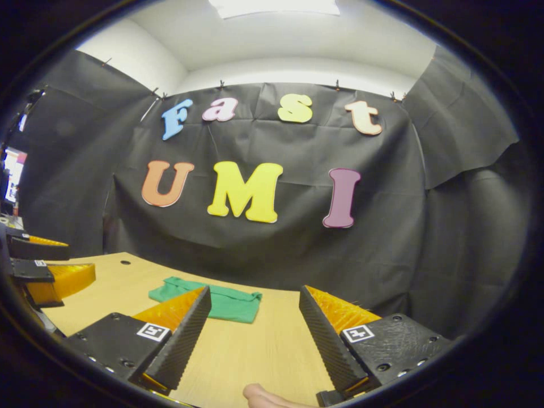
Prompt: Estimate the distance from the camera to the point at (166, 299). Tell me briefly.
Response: Maybe 43.0 centimeters.

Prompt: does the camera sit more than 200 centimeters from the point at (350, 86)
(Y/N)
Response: N

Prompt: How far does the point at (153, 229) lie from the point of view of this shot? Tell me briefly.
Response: The depth is 81.5 centimeters.

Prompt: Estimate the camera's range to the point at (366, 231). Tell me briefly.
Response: The camera is 75.1 centimeters from the point at (366, 231).

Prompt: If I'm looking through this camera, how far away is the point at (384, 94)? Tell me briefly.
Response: Roughly 90.5 centimeters from the viewpoint.

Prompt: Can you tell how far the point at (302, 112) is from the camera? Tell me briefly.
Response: Looks like 90.0 centimeters.

